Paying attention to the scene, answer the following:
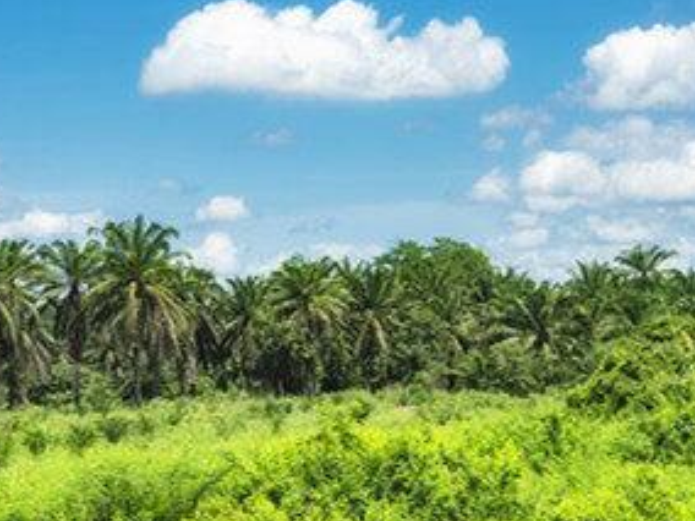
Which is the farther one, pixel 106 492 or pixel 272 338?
pixel 272 338

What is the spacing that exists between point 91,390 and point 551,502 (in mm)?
60140

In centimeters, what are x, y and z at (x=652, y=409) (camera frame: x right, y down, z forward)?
(544, 267, 2555)

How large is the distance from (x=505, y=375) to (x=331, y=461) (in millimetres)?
55425

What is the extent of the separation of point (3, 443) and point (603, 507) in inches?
880

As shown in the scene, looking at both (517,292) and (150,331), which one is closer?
(150,331)

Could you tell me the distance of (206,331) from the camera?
257 ft

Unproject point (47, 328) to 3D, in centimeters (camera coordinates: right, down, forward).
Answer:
(-1508, 347, 6885)

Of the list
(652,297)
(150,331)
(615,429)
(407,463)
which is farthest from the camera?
(652,297)

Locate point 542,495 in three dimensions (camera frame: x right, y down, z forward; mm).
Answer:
(2429, 2952, 17859)

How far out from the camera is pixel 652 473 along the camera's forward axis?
1740cm

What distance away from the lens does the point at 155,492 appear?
19.6 meters

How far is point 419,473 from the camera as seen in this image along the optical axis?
1823cm

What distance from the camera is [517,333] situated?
7534 centimetres

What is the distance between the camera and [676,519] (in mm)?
14480

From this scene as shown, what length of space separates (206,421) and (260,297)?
3025 cm

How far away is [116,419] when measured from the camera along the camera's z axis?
1749 inches

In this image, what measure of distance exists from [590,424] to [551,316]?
4987 cm

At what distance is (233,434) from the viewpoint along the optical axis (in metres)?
37.9

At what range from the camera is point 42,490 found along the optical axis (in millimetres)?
20237

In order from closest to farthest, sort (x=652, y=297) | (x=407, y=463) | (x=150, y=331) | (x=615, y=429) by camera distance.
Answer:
(x=407, y=463), (x=615, y=429), (x=150, y=331), (x=652, y=297)

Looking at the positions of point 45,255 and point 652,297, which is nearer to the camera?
point 45,255

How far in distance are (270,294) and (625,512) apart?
59.9 meters
